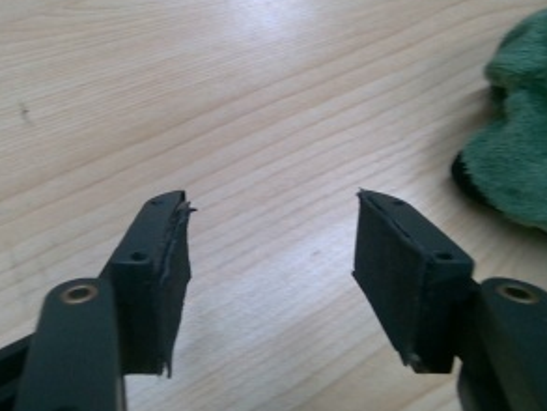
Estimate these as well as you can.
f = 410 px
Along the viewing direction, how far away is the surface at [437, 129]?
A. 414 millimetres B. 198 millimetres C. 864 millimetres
B.
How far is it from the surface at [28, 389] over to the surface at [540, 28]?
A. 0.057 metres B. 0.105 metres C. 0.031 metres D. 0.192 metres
D.
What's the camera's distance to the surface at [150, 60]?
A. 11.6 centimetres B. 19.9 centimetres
B.
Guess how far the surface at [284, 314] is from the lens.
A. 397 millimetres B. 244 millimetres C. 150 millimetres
C.
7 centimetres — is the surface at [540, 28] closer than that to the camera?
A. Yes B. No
B.
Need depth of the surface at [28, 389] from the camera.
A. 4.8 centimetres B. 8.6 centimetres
A.
